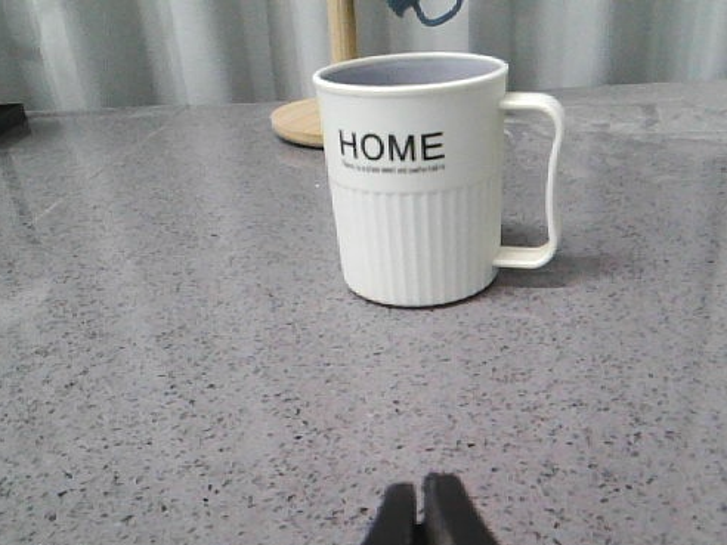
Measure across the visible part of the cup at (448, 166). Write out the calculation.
Actual span ≈ 11.9 cm
Edge pixels: (431, 52), (468, 297)
Span in pixels = sqrt((468 - 431)^2 + (297 - 52)^2) = 248 px
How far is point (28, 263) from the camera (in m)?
0.395
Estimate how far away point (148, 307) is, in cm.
34.4
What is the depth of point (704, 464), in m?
0.232
